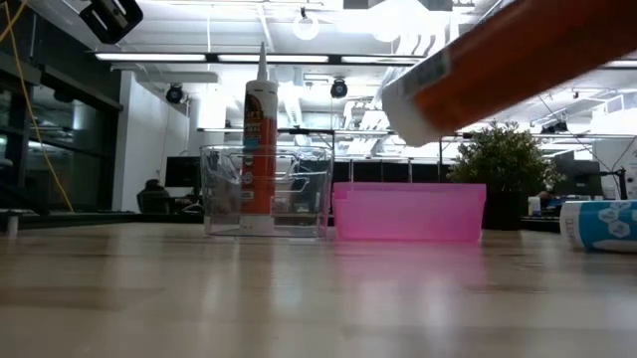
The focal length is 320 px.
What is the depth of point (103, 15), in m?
0.34
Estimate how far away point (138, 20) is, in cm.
35.2
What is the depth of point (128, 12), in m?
0.36
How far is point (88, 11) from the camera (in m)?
0.31
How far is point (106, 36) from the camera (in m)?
0.33
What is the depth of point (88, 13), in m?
0.31
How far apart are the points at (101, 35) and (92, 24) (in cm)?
1.2
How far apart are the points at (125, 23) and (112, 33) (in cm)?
1.7
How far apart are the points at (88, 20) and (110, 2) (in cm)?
3.1
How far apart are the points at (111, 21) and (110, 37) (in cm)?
2.9
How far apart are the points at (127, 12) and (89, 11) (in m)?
0.05
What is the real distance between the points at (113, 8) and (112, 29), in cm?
2.1
